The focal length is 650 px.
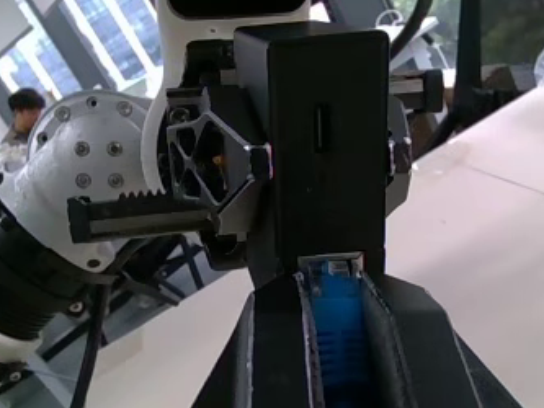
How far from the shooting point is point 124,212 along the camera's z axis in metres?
0.15

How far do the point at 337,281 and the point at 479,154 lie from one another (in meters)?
0.53

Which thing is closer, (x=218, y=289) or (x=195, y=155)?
(x=195, y=155)

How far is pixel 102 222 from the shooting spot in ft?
0.49

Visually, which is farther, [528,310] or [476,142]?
[476,142]

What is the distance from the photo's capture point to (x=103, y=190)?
243 mm

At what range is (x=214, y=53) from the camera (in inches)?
6.89

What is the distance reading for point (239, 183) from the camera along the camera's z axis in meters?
0.11

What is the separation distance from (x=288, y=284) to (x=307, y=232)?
0.080 ft

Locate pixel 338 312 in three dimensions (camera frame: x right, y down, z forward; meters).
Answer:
(0.009, 0.014, 0.082)

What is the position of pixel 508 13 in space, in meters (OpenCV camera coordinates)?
(0.402, -0.322, 1.115)

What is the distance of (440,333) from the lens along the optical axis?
0.07 metres

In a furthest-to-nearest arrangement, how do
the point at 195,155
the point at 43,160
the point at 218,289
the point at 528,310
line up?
the point at 218,289 → the point at 528,310 → the point at 43,160 → the point at 195,155

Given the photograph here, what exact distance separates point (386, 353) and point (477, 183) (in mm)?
490

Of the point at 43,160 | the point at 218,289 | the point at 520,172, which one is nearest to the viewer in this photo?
the point at 43,160

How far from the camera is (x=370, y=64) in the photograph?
0.10 meters

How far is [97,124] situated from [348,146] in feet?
0.50

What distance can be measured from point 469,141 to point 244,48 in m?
0.54

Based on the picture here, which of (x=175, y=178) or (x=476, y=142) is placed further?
(x=476, y=142)

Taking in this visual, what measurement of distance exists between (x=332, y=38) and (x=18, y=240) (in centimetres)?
17.8

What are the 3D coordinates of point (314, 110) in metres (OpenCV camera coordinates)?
(0.007, -0.015, 0.105)

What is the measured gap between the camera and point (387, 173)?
0.11m

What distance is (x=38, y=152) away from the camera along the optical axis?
0.24 metres
